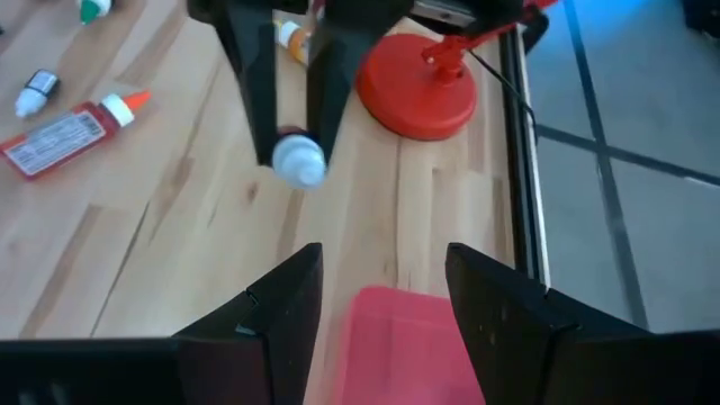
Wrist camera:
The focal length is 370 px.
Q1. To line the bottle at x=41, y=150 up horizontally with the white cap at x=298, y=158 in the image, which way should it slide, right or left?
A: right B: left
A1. A

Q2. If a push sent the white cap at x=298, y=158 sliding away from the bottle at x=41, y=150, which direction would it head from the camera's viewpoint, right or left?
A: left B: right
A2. B

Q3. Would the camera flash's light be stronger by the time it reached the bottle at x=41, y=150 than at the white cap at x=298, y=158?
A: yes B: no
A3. B

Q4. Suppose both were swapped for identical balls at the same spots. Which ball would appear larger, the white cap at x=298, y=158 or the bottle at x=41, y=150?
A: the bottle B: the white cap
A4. B

